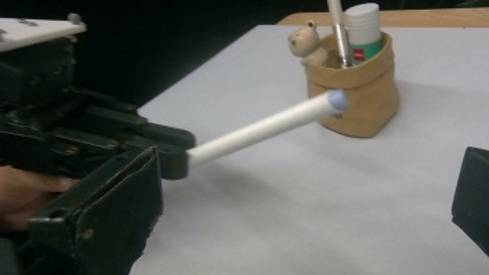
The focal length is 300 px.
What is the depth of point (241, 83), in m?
0.459
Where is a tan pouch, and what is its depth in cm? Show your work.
Position in the image: (366, 82)
Edges: (308, 90), (394, 80)
Size in the image = √((394 − 308)² + (90 − 80)²) = 87 px
Actual size ≈ 7.6 cm
Distance = focal length × actual size / size in the image = 300 × 7.6 / 87 = 26.2 cm
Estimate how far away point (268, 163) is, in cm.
30.1
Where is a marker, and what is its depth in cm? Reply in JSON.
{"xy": [326, 104], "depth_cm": 16.1}
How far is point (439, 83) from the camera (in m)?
0.300
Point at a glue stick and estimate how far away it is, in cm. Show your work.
Position in the image: (362, 14)
Edges: (347, 35), (380, 32)
Size in the image = √((380 − 347)² + (35 − 32)²) = 33 px
Actual size ≈ 2.6 cm
Distance = focal length × actual size / size in the image = 300 × 2.6 / 33 = 23.6 cm
